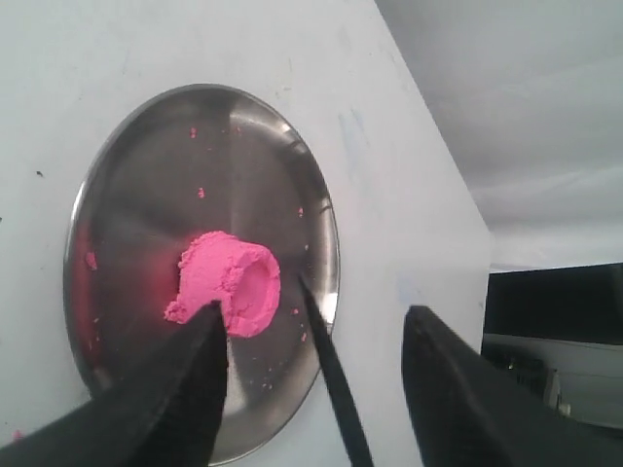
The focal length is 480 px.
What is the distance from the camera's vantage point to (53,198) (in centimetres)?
25.6

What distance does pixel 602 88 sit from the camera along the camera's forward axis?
2.329ft

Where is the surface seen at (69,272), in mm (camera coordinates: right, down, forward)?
(-125, 31, 250)

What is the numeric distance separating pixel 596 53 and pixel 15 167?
72.0 centimetres

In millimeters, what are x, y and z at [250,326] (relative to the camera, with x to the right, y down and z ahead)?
(-39, 75, 315)

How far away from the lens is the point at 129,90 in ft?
0.993

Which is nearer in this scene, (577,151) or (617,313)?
(577,151)

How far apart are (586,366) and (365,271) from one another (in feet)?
8.565

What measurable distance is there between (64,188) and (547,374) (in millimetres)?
3162

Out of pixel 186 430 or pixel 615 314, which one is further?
pixel 615 314

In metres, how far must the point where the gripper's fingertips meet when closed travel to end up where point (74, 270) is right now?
0.183

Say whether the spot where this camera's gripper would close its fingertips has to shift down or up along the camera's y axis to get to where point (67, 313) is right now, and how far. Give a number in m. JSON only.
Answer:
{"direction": "down", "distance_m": 0.020}

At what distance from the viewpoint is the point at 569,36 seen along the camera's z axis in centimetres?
66.1

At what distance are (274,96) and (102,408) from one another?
14.89 inches

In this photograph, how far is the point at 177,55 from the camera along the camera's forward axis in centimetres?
33.9

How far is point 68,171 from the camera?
0.264 m

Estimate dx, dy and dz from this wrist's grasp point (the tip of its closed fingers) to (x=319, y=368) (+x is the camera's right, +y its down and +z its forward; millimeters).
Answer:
(7, 107, 307)

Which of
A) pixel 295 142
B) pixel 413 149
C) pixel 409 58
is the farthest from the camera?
pixel 409 58

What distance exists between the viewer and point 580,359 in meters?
2.552

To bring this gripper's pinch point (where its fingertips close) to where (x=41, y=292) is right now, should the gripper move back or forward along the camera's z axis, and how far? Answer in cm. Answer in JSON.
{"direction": "forward", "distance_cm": 12.6}

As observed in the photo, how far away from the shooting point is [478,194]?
3.207 ft

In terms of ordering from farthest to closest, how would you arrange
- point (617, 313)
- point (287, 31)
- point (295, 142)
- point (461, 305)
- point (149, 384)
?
point (617, 313), point (461, 305), point (287, 31), point (295, 142), point (149, 384)

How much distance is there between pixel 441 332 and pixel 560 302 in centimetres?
278.2

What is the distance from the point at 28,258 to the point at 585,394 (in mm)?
3343

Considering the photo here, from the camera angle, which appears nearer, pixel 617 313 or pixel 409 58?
pixel 409 58

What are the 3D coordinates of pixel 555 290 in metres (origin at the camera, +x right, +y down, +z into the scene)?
(1.304, 0.418, 2.574)

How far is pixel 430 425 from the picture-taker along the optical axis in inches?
3.84
